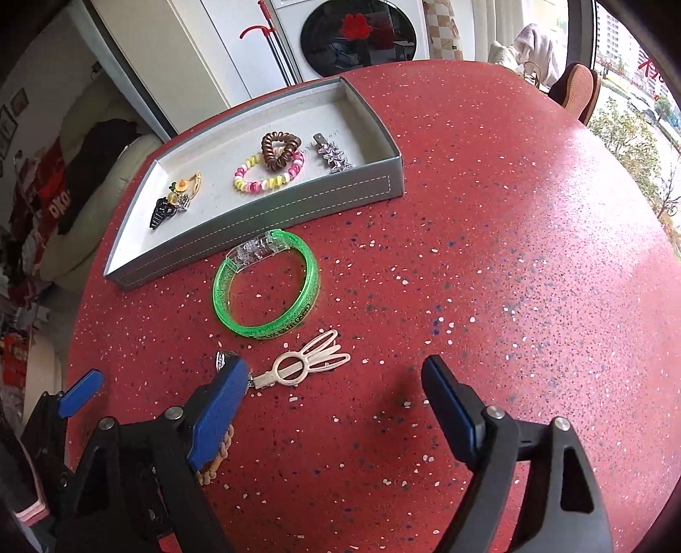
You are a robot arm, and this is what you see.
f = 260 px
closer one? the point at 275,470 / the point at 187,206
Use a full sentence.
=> The nearer to the camera, of the point at 275,470 and the point at 187,206, is the point at 275,470.
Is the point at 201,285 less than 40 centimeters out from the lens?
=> yep
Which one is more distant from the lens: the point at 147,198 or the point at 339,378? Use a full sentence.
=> Of the point at 147,198 and the point at 339,378, the camera is farther from the point at 147,198.
